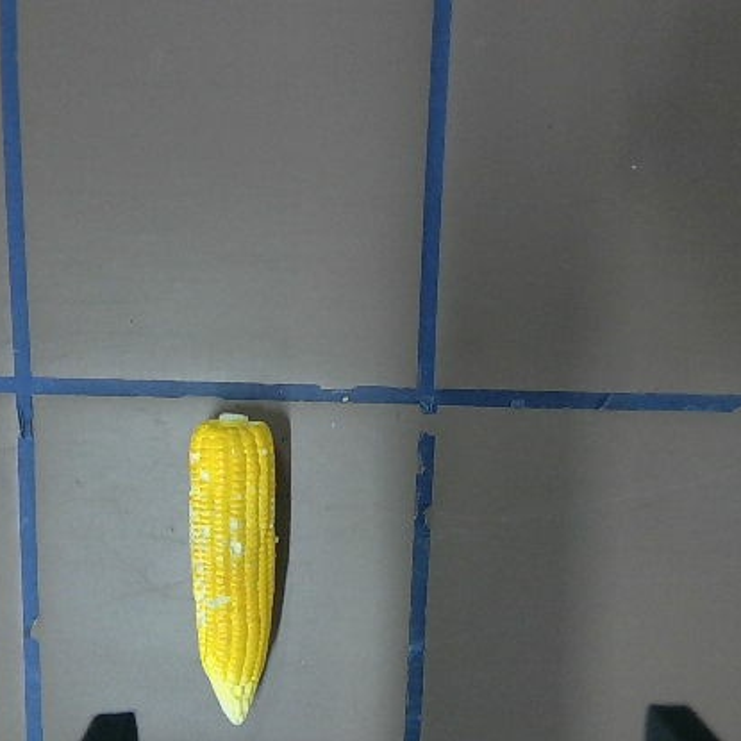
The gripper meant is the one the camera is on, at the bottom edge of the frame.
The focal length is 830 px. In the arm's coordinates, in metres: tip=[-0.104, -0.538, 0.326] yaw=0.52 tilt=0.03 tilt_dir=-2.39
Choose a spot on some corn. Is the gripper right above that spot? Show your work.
Corn: pixel (231, 447)
Going straight down, the gripper lands at: (363, 461)
Gap right in the image: about -0.071 m
Gap up in the image: about 0.017 m
Image right, in the arm's axes = (cos(yaw), sin(yaw)) = (cos(0.52), sin(0.52)) = (0.868, 0.497)
Image up, in the arm's axes = (-sin(yaw), cos(yaw)) = (-0.497, 0.868)
Move = gap right * image right + gap up * image up = -0.071 * (0.868, 0.497) + 0.017 * (-0.497, 0.868) = (-0.070, -0.021) m
Target = tip + move = (-0.104, -0.538) + (-0.070, -0.021) = (-0.174, -0.559) m
Length of the move = sqrt((-0.070)^2 + (-0.021)^2) = 0.073 m
Lined up (within 0.02 m)? 0.073 >= 0.02, so no
